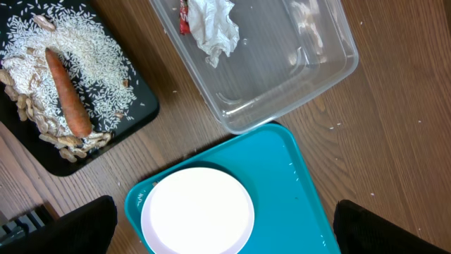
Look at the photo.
Prompt: How far would the fingers have to move in a straight line to touch the carrot near (74, 111), in centimeters? A rough figure will do.
Response: 30

Prompt: Gripper pointing at the red wrapper near (185, 31) with under 3 centimetres of offset from its axis?
Response: No.

Prompt: I'm aiming for the black tray near (24, 130): left or right from here?
Response: left

Prompt: remaining gripper advance to the red wrapper near (185, 31), in centimeters? A rough figure will do.
Response: 28

Prompt: Robot, how far forward along the tool axis is the black tray near (24, 130) from your fingertips, in centimeters? A rough figure will do.
Response: 22

